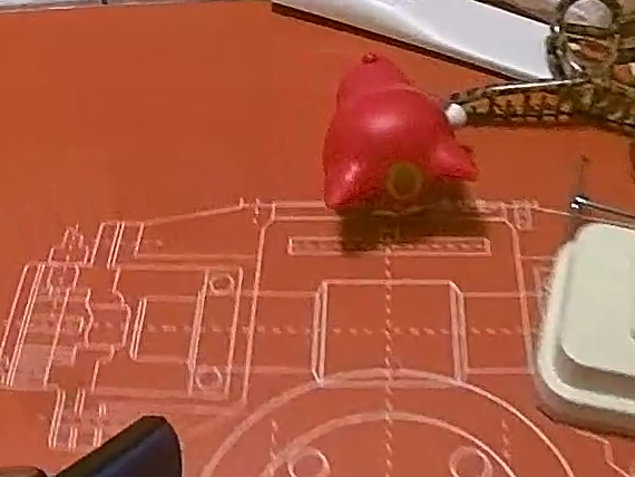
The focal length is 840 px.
> Is the breadth of the red bird toy smaller than 3 cm?
no
> What's the camera's distance to the red bird toy? Roughly is fine.
27 cm
